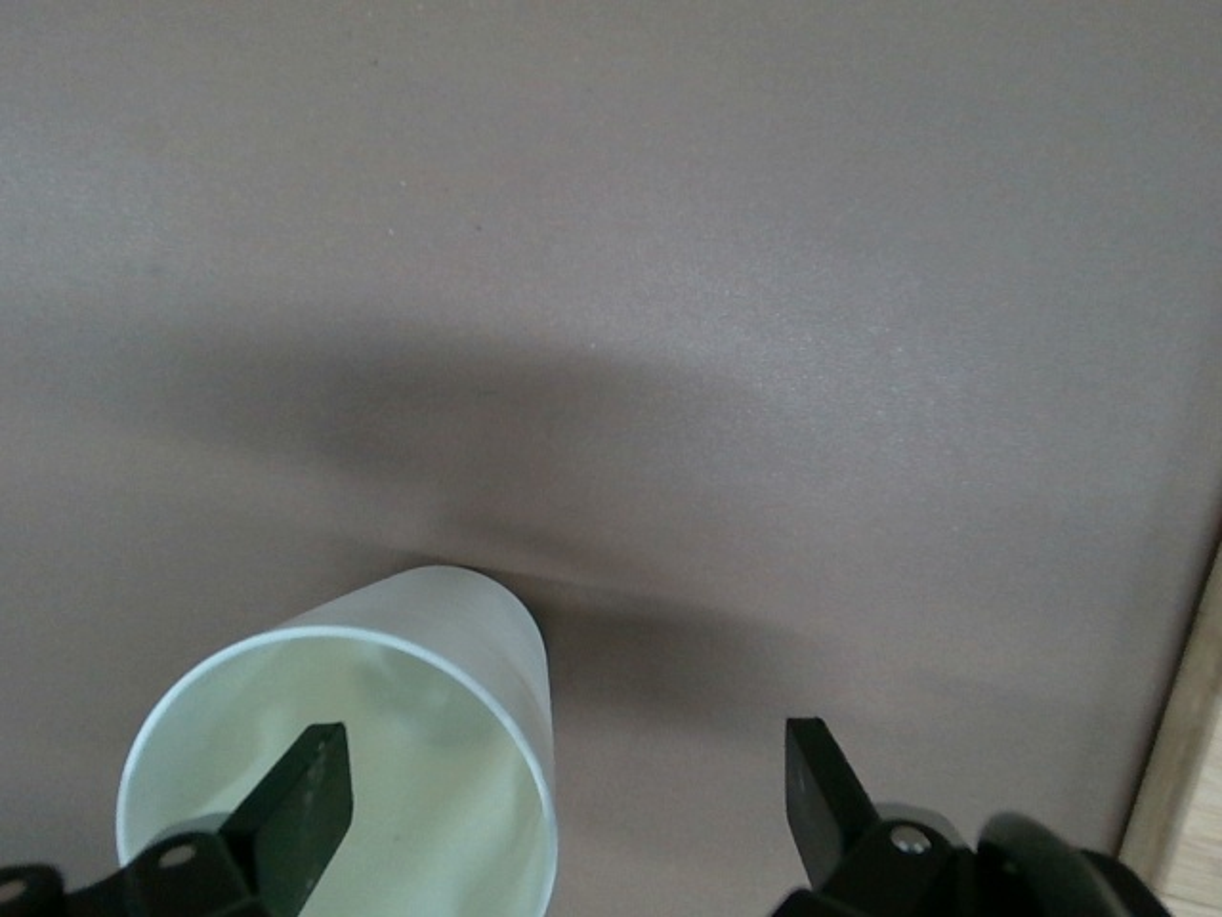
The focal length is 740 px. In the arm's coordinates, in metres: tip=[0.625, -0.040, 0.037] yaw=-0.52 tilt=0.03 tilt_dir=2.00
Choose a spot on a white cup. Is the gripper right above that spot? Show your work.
White cup: at (468, 801)
Where the gripper would land: (566, 730)
Offset right in the picture: about -0.025 m
Offset up in the picture: about -0.025 m
Picture right, in the arm's axes = (cos(yaw), sin(yaw)) = (cos(-0.52), sin(-0.52)) = (0.868, -0.497)
Picture up, in the arm's axes = (-sin(yaw), cos(yaw)) = (0.497, 0.868)
Move = offset right * picture right + offset up * picture up = -0.025 * (0.868, -0.497) + (-0.025) * (0.497, 0.868) = (-0.034, -0.009) m
Target = tip + move = (0.625, -0.040) + (-0.034, -0.009) = (0.591, -0.049) m
Length of the move = sqrt((-0.034)^2 + (-0.009)^2) = 0.035 m
Lined up (within 0.02 m)? 0.035 >= 0.02, so no
